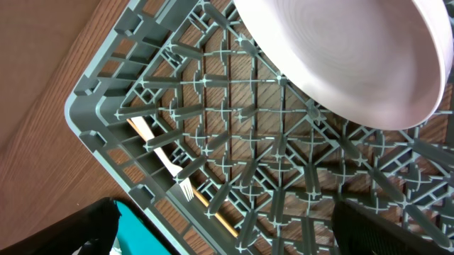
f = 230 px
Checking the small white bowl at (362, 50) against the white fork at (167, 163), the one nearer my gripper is the small white bowl.
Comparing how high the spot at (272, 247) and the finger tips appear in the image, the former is lower.
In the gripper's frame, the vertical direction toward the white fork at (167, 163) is down.
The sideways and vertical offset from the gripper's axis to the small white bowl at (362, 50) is 0.106 m right and 0.051 m up.
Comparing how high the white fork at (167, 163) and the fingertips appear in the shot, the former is higher.
